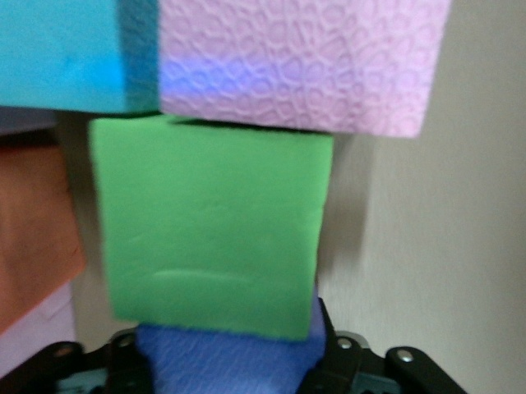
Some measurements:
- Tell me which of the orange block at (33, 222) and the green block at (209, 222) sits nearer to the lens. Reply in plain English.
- The nearer to the camera, of the orange block at (33, 222) and the green block at (209, 222), is the green block.
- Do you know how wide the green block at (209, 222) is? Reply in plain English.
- The real width of the green block at (209, 222) is roughly 5.7 cm.
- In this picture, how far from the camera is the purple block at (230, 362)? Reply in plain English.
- The distance from the camera to the purple block at (230, 362) is 9.1 cm.
